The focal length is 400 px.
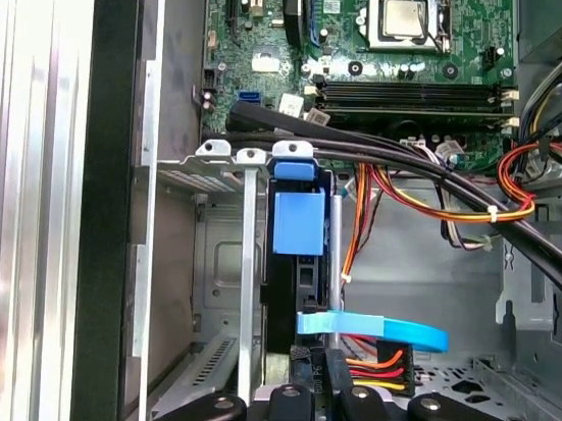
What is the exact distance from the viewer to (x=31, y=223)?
341mm

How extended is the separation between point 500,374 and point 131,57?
318 millimetres

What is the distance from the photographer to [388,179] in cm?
25.2

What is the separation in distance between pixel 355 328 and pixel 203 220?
0.636ft

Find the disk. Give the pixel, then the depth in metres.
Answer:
[297,263], 0.174 metres

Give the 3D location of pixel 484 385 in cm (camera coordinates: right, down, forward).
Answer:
(13.8, 11.9, 26.8)

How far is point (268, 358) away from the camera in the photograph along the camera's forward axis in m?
0.17

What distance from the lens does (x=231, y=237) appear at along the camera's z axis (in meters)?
0.33

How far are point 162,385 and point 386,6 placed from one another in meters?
0.31

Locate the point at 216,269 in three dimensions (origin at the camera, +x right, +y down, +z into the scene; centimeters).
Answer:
(-5.1, 4.7, 32.3)

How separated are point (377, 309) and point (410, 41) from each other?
213 millimetres

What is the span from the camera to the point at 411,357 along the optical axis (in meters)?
0.17

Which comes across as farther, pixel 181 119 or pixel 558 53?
pixel 558 53

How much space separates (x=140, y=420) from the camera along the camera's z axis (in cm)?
16.0

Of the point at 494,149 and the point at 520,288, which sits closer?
the point at 520,288

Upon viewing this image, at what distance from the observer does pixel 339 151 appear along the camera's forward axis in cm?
24.4

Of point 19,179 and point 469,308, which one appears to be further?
point 19,179

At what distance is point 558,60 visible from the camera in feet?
1.02

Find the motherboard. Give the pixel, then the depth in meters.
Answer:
[374, 48], 0.312 meters
